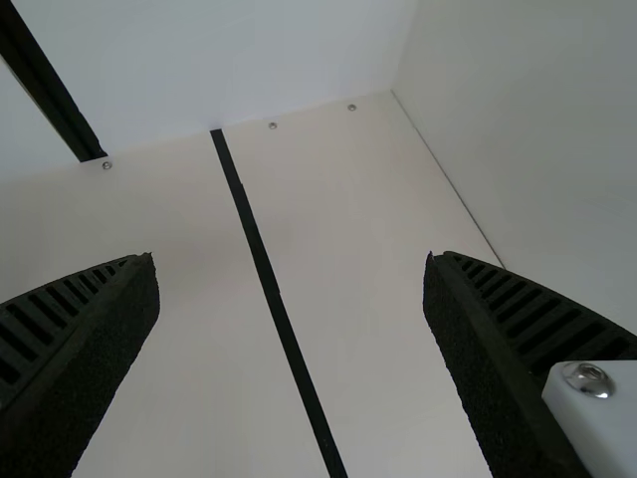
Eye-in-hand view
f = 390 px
Out of the spot at pixel (x=505, y=241) and the spot at pixel (x=363, y=137), the one further from the camera is the spot at pixel (x=363, y=137).
The camera is separated from the spot at pixel (x=277, y=397) by 44.2 cm.
From the lens, the spot at pixel (x=19, y=433) is about 6.0 cm away.
The spot at pixel (x=372, y=78) appears at a camera distance of 65.4 cm.
In camera coordinates, the spot at pixel (x=94, y=124) has a depth of 53.2 cm.
The actual distance between the spot at pixel (x=372, y=78) and the spot at pixel (x=94, y=124) is close to 43.2 cm.
The straight-line distance between the spot at pixel (x=38, y=445) and the spot at pixel (x=19, y=433) is 0.4 cm.
The camera sees the spot at pixel (x=38, y=445) at a depth of 6.2 cm.
